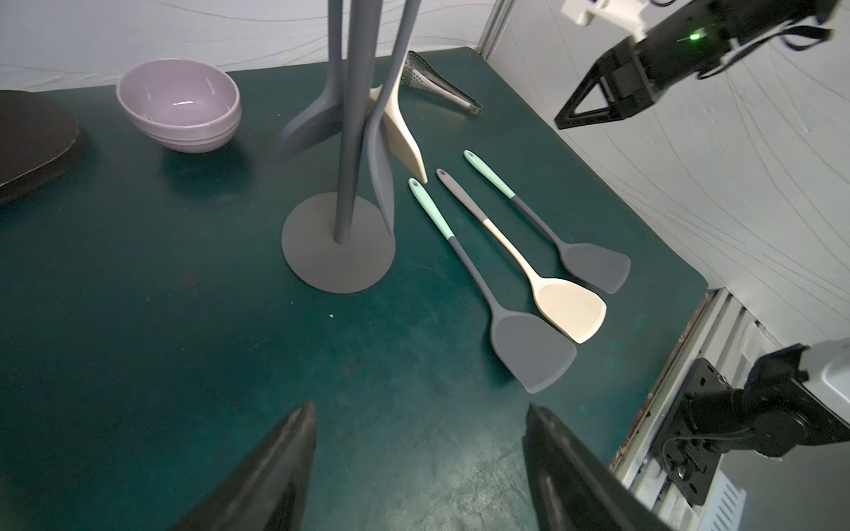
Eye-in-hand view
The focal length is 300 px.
[request] Fingertips to the spatula near (532, 349), what's the distance?
[reply] Roughly 299 mm.
